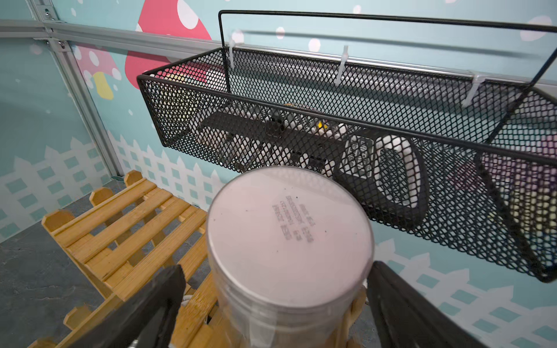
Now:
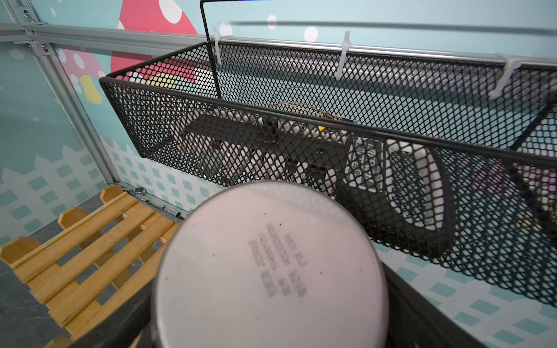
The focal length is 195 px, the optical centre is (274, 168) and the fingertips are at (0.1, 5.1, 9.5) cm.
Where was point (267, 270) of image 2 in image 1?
[285, 224]
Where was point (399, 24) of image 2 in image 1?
[390, 41]
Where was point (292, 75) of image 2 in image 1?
[297, 80]
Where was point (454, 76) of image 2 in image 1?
[433, 86]
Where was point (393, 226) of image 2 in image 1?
[379, 203]
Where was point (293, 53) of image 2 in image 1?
[299, 61]
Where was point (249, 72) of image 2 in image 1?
[259, 76]
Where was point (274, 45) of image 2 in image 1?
[282, 54]
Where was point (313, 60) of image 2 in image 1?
[316, 68]
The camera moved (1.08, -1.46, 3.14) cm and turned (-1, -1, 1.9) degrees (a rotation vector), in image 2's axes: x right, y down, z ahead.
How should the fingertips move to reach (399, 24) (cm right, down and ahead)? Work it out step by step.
In image 1: (390, 41)
Lens distortion: small
Without the rotation = (390, 41) rotated by (1, 1, -1.9) degrees = (392, 31)
Disparity in x = 392 - 399 = -7 px, too small to triangulate
Estimated depth ≈ 21.2 cm
Right of the camera ≈ 13.6 cm
Down from the camera ≈ -14.6 cm
From the fingertips = (right, down, depth) - fingertips = (13.6, -14.6, 21.2) - (0.1, 5.1, 9.5) = (13.5, -19.7, 11.7) cm
Between the fingers? no
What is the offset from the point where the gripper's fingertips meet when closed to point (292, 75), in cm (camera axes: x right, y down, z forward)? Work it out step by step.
In image 1: (297, 80)
Lens distortion: small
Without the rotation = (297, 80) rotated by (1, 1, -1.9) degrees = (298, 75)
Disparity in x = 298 - 292 = 6 px, too small to triangulate
Estimated depth ≈ 25.6 cm
Right of the camera ≈ 2.4 cm
Down from the camera ≈ -11.4 cm
From the fingertips = (right, down, depth) - fingertips = (2.4, -11.4, 25.6) - (0.1, 5.1, 9.5) = (2.3, -16.5, 16.1) cm
Between the fingers? no
